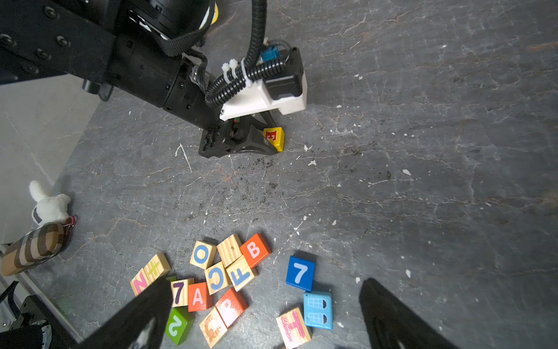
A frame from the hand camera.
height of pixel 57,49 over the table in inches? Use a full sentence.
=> Relative to the table, the height of pixel 57,49 is 8.6 inches.
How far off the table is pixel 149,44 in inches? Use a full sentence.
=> Measured up from the table, pixel 149,44 is at 7.0 inches.
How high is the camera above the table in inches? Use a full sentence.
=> The camera is 10.3 inches above the table.
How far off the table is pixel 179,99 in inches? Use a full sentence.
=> Pixel 179,99 is 5.5 inches above the table.
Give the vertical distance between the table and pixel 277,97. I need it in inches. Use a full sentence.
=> Pixel 277,97 is 4.7 inches above the table.
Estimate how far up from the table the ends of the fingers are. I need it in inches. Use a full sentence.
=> To bring its tips level with the table, the hand must descend 6.3 inches.
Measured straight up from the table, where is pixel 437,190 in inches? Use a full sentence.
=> Measured up from the table, pixel 437,190 is at 0.0 inches.
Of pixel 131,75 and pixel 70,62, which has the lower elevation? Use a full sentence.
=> Of pixel 131,75 and pixel 70,62, pixel 131,75 is lower.
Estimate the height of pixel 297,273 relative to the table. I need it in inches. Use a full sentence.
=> Pixel 297,273 is 0.6 inches above the table.
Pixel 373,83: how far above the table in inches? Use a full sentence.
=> Measured up from the table, pixel 373,83 is at 0.0 inches.
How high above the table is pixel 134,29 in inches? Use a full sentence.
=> Pixel 134,29 is 7.5 inches above the table.
